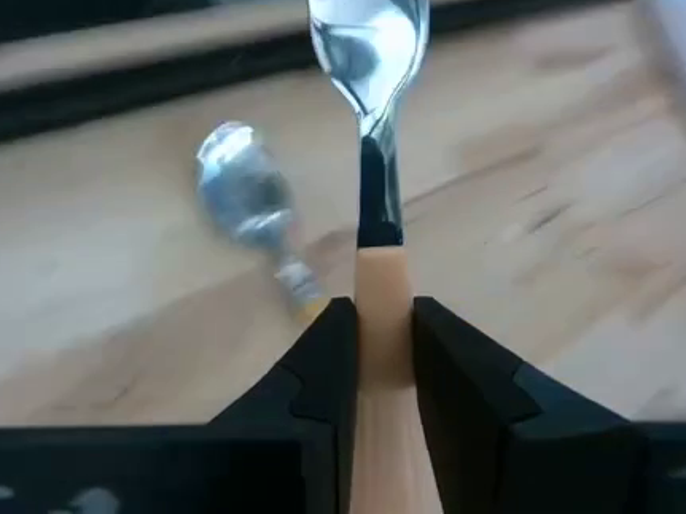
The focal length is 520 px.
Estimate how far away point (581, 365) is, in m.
0.349
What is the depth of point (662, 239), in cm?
41.7
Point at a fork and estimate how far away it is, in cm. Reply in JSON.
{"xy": [368, 15], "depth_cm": 10.1}
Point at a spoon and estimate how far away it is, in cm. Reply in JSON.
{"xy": [244, 194], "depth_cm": 25.8}
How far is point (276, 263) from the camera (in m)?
0.274
